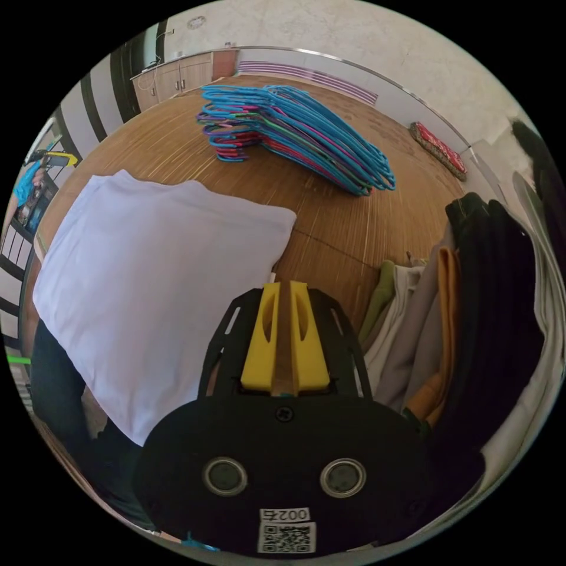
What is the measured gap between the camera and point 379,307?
229 millimetres

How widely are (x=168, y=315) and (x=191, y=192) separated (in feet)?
0.723

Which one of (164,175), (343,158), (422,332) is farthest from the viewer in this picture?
(164,175)

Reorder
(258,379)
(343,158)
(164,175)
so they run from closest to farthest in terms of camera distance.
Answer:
(258,379)
(343,158)
(164,175)

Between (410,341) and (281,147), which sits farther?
(281,147)

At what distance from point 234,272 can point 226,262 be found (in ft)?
0.062

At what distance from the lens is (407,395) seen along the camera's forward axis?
0.386 ft

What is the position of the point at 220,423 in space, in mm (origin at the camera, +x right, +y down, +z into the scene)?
(-21, 44, 40)

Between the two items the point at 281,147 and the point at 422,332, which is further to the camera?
the point at 281,147

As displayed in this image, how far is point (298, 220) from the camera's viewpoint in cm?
27.6

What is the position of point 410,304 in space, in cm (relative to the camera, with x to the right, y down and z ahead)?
(16.4, 2.3, 17.9)

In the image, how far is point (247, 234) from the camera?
0.244m

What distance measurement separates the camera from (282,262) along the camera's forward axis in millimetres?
248

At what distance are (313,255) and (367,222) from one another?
6.36 inches

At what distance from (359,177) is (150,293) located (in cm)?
36.0

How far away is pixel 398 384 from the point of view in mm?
141

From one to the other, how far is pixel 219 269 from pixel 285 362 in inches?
6.09

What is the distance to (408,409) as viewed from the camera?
0.090 metres

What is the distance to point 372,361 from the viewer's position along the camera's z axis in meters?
0.183

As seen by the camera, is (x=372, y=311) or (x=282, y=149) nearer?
(x=372, y=311)

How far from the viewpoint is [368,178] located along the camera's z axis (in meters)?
0.200

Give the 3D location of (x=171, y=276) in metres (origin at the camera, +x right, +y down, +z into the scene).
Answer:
(-0.155, -0.014, 0.197)

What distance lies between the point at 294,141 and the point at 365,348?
1.207ft
